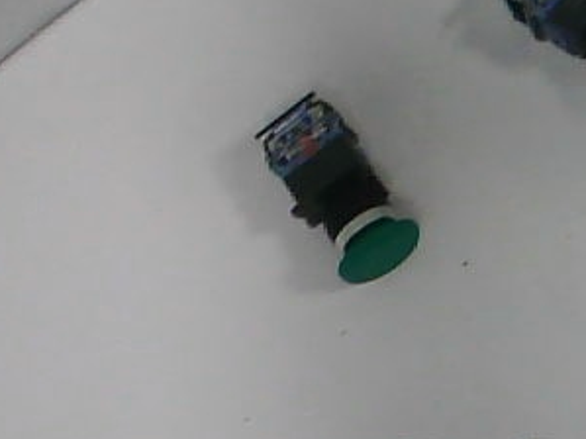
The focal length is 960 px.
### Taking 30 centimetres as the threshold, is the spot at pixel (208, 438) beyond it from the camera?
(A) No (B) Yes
(B) Yes

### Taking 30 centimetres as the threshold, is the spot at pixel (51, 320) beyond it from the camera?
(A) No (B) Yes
(B) Yes

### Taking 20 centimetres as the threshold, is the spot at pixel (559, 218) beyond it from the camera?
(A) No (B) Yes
(B) Yes

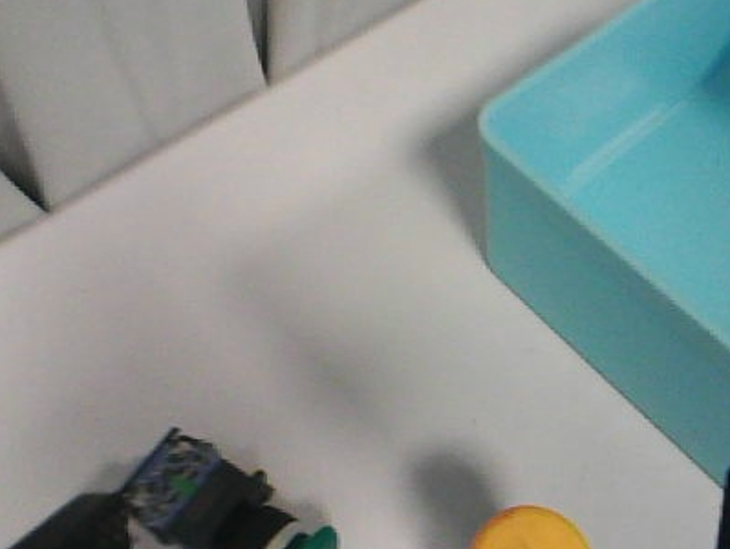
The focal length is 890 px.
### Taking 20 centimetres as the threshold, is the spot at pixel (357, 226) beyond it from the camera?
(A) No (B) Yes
(B) Yes

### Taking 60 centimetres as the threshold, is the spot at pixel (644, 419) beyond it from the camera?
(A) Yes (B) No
(B) No

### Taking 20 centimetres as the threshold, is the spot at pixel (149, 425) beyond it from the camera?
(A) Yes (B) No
(A) Yes

